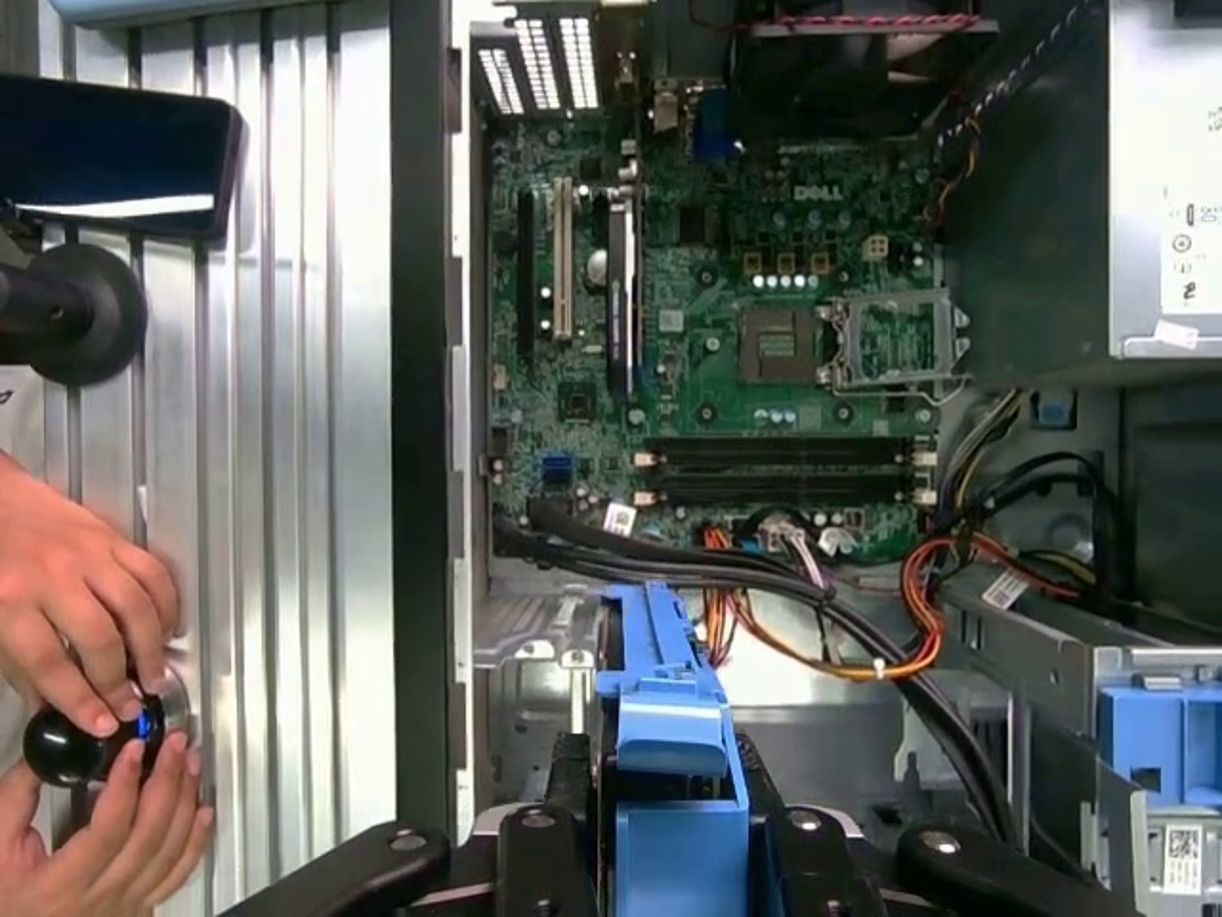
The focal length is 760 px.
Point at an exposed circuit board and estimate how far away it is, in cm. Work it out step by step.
Position in the image: (766, 352)
Edge pixels: (492, 320), (957, 358)
Size in pixels = sqrt((957 - 492)^2 + (358 - 320)^2) = 467 px
Real size ≈ 24.7 cm
Distance from the camera = focal length * real size / size in pixels = 760 * 24.7 / 467 = 40.2 cm
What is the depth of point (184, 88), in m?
0.441
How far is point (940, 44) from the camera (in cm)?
28.0
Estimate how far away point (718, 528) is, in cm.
40.7
